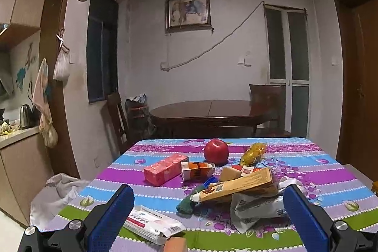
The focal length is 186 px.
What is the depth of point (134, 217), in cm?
31.8
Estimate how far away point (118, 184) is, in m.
0.461
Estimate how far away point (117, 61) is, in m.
2.187
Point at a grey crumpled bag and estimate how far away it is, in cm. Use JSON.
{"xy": [254, 209], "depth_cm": 31.3}
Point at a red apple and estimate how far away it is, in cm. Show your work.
Pixel: (216, 150)
Endpoints: (216, 138), (216, 166)
Size in pixels = 166 - 138 = 28 px
Real size ~ 8.4 cm
Depth = focal length * real size / size in pixels = 186 * 8.4 / 28 = 55.8 cm
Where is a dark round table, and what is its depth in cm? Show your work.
Pixel: (209, 113)
Endpoints: (151, 120), (271, 113)
Size in pixels = sqrt((271 - 151)**2 + (120 - 113)**2) = 120 px
Real size ~ 93.2 cm
Depth = focal length * real size / size in pixels = 186 * 93.2 / 120 = 144.5 cm
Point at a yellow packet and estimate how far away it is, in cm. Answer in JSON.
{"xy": [253, 153], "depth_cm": 56.2}
